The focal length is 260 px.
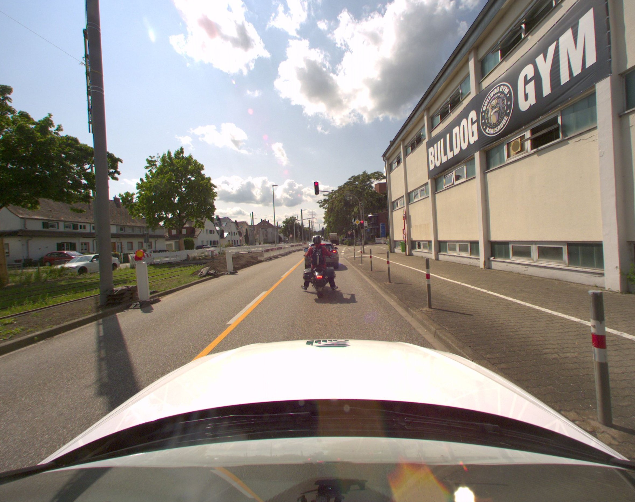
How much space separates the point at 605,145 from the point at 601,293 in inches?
115

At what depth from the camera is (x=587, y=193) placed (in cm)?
564

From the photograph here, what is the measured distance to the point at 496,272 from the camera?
8.43 metres

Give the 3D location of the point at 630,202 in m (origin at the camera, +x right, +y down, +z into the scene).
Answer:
(6.01, -0.92, 4.84)

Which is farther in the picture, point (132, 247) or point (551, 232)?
point (132, 247)

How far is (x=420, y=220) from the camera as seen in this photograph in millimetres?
15663

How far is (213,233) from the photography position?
70170mm

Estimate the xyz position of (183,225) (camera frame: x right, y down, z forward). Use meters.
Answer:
(-15.25, -2.87, 30.11)

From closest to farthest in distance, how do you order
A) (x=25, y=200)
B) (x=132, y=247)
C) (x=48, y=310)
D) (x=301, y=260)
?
(x=48, y=310)
(x=25, y=200)
(x=301, y=260)
(x=132, y=247)

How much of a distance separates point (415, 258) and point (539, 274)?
8379 millimetres

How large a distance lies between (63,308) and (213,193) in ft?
82.3

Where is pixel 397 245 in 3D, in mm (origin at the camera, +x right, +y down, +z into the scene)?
(6616, -444, 21521)

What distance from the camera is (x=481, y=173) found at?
9.22 m

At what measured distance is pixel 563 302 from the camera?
4.72m

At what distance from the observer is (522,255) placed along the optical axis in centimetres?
779

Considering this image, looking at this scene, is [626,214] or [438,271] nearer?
[626,214]

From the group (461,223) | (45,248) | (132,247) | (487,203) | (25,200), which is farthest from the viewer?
(132,247)

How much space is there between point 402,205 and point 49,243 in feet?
135

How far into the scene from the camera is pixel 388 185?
72.1 feet

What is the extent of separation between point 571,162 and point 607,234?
6.23ft

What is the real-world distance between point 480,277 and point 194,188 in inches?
1039

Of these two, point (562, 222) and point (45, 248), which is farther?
point (45, 248)

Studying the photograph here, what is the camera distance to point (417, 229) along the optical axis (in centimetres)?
1621
